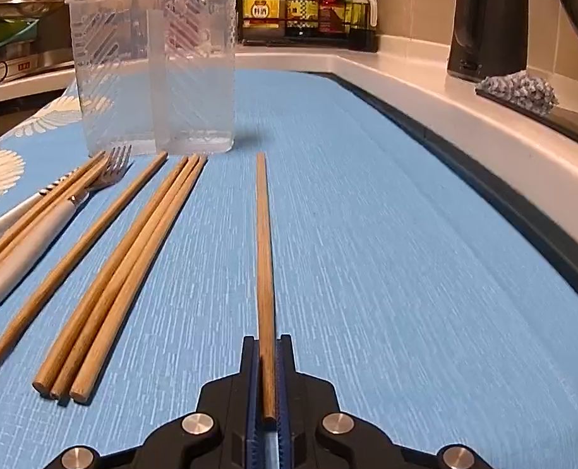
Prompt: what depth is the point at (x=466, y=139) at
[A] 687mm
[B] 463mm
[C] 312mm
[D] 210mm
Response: C

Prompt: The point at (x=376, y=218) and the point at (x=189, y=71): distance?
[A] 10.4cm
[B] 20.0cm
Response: B

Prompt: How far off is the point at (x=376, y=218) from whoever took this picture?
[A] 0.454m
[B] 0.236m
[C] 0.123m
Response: B

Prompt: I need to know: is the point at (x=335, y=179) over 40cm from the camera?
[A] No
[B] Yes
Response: A

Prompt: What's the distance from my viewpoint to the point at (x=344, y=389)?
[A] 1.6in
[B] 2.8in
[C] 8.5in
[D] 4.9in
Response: D

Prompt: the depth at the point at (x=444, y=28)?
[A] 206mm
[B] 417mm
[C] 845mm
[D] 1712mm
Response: C

